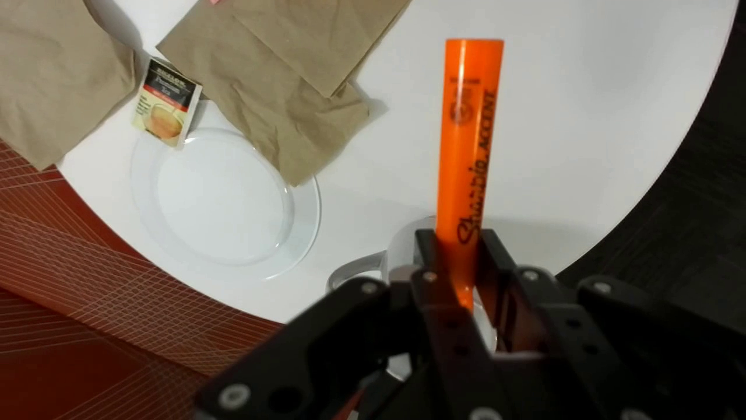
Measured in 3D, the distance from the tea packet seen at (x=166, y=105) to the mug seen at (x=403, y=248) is 9.2in.
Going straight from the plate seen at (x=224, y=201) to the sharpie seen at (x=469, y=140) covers 12.7in.
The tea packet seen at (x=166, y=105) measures 2.0in across.
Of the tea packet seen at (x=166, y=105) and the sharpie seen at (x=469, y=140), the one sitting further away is the tea packet.
